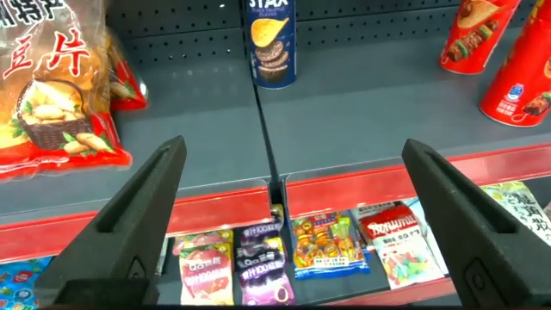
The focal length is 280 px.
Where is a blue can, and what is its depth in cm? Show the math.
Position in the image: (271, 43)
Opposite edges: (246, 45), (296, 43)
Apparent size = √((296 − 246)² + (45 − 43)²) = 50 px
Physical size ≈ 6.8 cm
Distance from the camera = focal length × physical size ÷ apparent size = 280 × 6.8 ÷ 50 = 38.1 cm
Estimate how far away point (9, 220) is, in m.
0.276
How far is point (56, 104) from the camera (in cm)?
29.2
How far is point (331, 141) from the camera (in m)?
0.331
